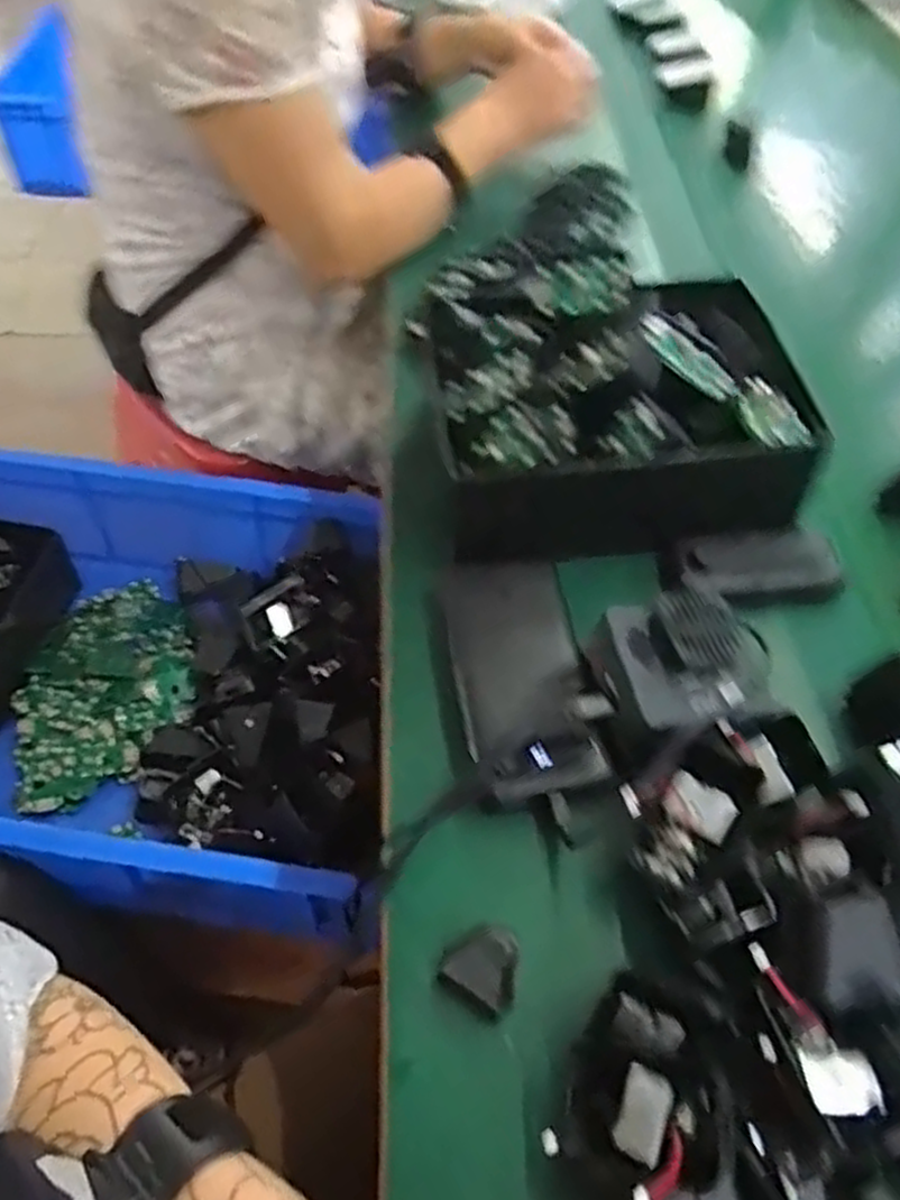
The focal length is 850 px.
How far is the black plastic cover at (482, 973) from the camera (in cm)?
39.8
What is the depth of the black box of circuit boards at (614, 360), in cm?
56.8
